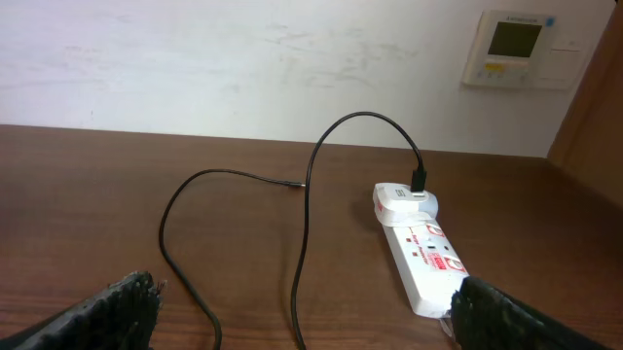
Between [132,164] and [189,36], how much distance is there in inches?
9.08

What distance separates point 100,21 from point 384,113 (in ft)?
1.670

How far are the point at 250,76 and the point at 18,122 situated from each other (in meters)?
0.439

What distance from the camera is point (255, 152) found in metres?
0.569

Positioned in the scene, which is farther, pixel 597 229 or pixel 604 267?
pixel 597 229

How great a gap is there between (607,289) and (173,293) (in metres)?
0.461

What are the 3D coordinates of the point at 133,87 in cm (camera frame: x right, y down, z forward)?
(-31.1, -15.4, 55.9)

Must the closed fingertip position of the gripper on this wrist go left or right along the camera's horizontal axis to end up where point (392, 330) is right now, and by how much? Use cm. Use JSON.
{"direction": "right", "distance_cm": 7.5}

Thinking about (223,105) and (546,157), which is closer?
(223,105)

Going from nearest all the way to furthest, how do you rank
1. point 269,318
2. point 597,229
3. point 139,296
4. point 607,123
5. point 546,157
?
point 139,296
point 269,318
point 597,229
point 607,123
point 546,157

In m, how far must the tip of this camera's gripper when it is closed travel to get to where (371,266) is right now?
0.268

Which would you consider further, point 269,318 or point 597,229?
point 597,229

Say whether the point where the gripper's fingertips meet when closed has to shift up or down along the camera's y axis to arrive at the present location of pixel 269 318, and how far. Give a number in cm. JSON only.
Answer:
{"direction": "down", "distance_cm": 9.3}

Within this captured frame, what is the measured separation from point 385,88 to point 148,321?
1.843ft

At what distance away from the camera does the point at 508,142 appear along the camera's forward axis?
0.647 meters

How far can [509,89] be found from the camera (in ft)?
1.939

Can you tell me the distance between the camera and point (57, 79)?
0.545 m

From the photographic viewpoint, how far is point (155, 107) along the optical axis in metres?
0.577

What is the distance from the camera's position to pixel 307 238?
37.5cm

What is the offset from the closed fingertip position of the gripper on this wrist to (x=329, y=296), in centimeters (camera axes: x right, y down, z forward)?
(2.0, 8.4, 21.1)

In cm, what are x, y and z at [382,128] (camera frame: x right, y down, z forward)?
(14.3, -8.9, 61.9)

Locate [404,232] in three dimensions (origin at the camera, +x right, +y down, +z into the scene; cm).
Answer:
(10.8, 6.6, 35.6)

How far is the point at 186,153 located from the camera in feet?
1.779

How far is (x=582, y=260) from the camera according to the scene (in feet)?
1.273

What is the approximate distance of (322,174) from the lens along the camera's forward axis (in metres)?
0.518

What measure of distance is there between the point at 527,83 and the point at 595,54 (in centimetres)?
12.5

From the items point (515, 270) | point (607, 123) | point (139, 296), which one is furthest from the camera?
point (607, 123)
